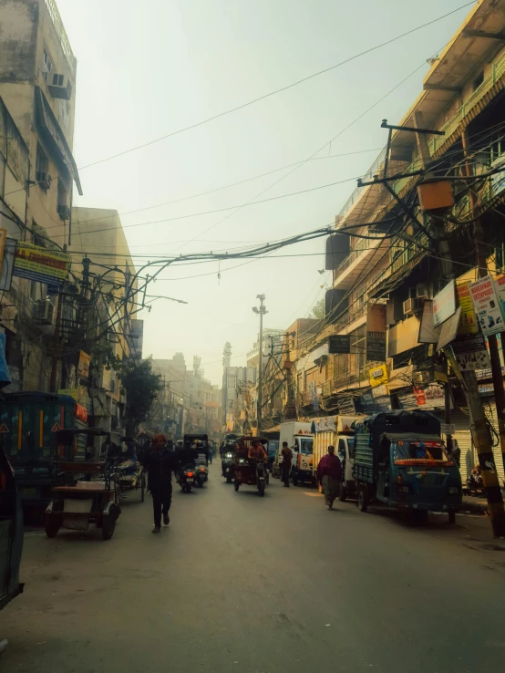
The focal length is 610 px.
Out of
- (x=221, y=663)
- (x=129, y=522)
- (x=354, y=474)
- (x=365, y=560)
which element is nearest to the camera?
(x=221, y=663)

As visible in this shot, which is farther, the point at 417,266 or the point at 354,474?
the point at 417,266

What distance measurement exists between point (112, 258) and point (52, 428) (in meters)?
35.4

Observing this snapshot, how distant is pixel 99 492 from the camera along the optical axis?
37.3 ft

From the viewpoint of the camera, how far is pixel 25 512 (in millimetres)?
13617

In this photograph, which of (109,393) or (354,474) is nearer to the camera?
(354,474)

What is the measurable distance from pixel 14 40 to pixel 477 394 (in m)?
25.1

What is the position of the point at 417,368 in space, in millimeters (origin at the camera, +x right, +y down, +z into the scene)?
(7127, 1402, 26547)

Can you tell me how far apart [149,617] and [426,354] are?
2078cm

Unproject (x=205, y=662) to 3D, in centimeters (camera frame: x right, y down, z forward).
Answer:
(-36, 252, 473)

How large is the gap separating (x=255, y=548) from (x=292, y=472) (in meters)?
20.4

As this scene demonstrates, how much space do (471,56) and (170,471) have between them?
19767mm

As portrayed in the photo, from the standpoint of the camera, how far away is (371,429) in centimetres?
1736

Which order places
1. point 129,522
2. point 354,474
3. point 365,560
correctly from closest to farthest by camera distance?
point 365,560, point 129,522, point 354,474

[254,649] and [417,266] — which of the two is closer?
[254,649]

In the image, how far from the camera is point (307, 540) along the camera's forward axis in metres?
11.3

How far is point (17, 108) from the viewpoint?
84.6 feet

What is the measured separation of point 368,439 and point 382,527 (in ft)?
13.4

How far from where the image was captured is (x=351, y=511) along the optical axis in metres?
17.5

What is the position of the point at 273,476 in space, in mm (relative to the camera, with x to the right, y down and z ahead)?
(1329, 9068, 39719)

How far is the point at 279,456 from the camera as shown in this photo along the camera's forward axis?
37.5 meters

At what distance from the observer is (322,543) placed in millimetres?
11023

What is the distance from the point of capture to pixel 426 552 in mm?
10367
